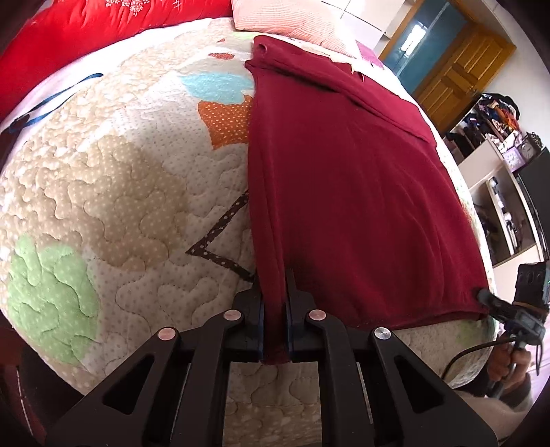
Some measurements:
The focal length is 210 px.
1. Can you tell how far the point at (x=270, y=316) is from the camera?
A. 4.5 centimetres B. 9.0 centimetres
B
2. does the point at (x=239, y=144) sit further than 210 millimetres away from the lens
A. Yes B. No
B
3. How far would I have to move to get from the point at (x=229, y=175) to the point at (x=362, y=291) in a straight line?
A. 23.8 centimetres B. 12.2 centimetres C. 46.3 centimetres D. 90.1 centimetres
B
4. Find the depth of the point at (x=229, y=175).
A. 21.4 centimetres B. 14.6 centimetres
B
